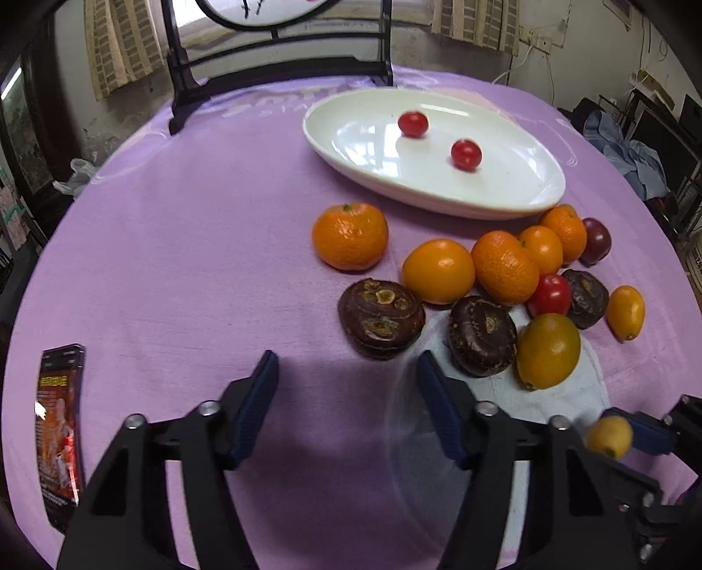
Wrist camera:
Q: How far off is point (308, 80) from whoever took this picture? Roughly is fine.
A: Approximately 0.36 m
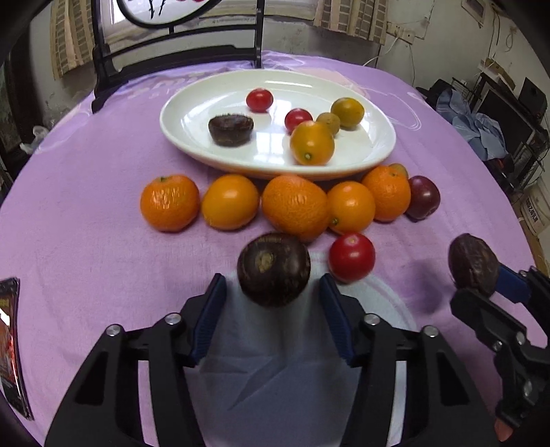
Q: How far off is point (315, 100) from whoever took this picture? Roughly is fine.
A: Approximately 0.26 m
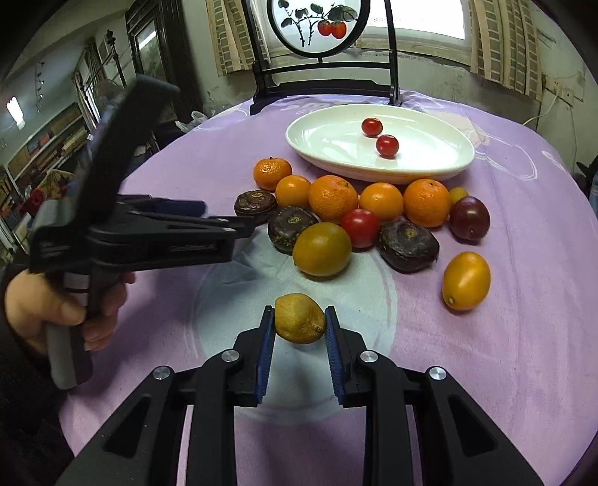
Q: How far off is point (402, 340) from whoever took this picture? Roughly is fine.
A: Approximately 0.13 m
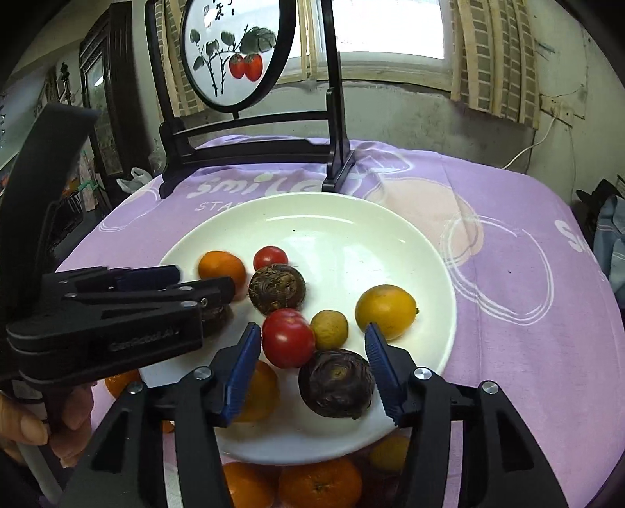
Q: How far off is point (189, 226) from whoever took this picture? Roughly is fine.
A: Approximately 0.29 m
